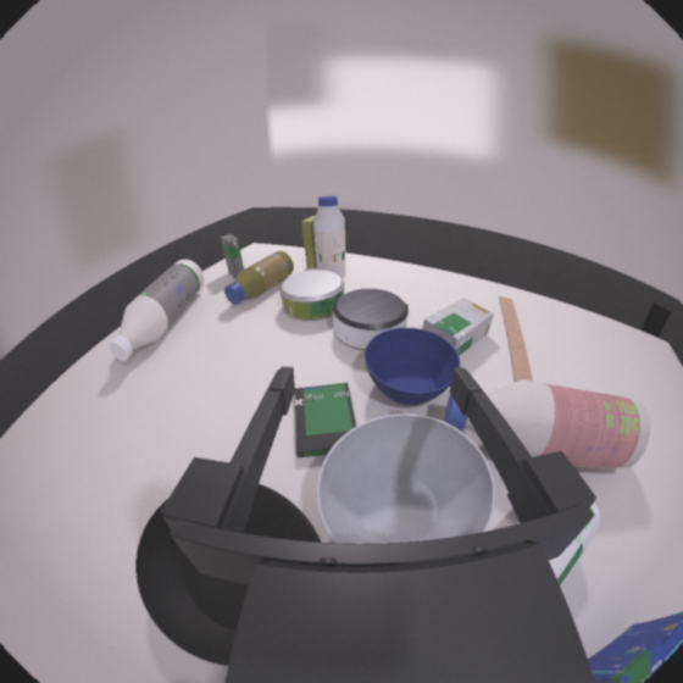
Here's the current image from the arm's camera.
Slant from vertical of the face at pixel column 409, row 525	90°
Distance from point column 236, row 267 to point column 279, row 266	9.3 centimetres
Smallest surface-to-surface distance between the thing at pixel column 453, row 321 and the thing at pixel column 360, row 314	1.8 centimetres
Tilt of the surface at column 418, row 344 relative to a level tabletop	67°
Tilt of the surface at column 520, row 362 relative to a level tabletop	1°
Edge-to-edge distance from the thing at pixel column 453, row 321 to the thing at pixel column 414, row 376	1.8 centimetres
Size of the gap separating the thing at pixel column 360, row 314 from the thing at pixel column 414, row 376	1.0 centimetres
